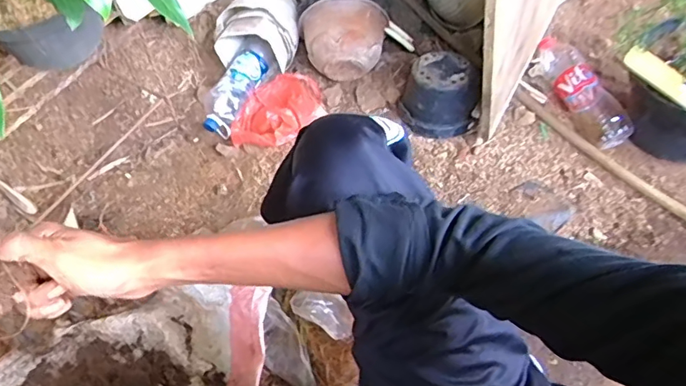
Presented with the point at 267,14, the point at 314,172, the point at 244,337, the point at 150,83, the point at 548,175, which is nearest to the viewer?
the point at 314,172

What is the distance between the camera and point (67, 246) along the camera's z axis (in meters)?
0.370

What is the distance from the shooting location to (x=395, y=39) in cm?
127.1

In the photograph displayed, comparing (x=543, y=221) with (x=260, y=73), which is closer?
(x=543, y=221)

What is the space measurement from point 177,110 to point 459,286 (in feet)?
3.464

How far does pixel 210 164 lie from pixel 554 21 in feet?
3.218

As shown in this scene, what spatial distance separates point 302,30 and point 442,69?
15.11 inches

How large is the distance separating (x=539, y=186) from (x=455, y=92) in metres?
0.265

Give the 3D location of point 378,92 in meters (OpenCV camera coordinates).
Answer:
(0.087, -0.248, 1.217)

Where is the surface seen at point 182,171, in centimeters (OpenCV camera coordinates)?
(-37.0, -5.0, 114.3)

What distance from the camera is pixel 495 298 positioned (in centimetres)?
35.6

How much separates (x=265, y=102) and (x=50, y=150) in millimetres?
528

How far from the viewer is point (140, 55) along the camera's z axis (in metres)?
1.339

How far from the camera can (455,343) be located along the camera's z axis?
0.472 metres

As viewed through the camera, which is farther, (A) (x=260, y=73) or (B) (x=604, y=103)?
(A) (x=260, y=73)

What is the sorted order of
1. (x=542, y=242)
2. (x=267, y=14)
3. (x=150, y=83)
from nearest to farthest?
(x=542, y=242) → (x=267, y=14) → (x=150, y=83)

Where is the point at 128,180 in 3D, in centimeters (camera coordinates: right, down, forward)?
(-48.9, -2.9, 112.8)

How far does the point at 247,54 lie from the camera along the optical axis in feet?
3.978

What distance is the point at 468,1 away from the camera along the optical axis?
1.216 m

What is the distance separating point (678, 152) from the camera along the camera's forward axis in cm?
102.3

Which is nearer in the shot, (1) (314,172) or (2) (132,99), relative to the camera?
(1) (314,172)

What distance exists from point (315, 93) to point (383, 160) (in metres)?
0.790

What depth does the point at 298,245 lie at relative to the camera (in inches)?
15.81
